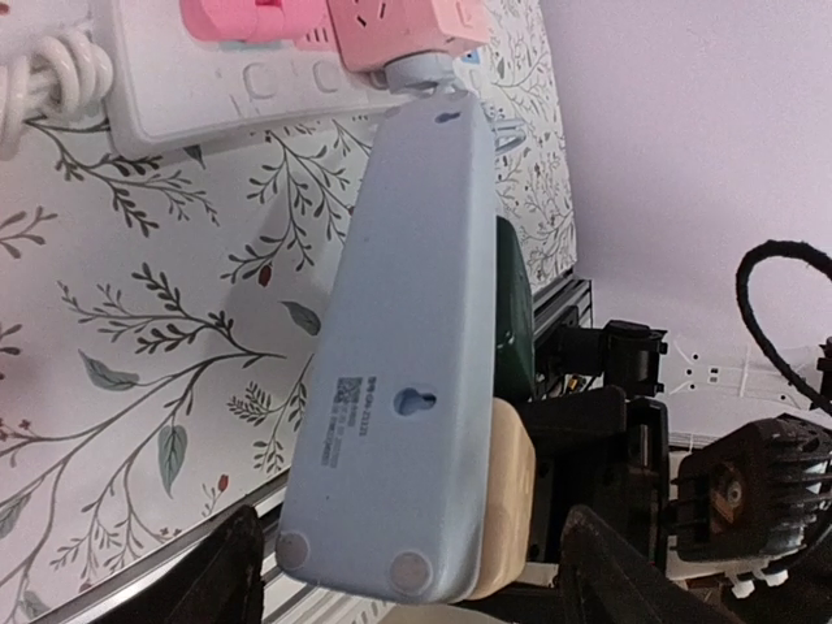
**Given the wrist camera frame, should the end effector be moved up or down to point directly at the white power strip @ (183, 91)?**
Up

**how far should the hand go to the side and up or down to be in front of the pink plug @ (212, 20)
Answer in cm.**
Left: 7.4 centimeters, up: 12.8 centimeters

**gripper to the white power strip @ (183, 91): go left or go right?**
Left

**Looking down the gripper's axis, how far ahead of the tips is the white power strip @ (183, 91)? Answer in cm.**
Approx. 9.7 centimeters

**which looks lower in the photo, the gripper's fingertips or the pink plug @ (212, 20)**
The gripper's fingertips

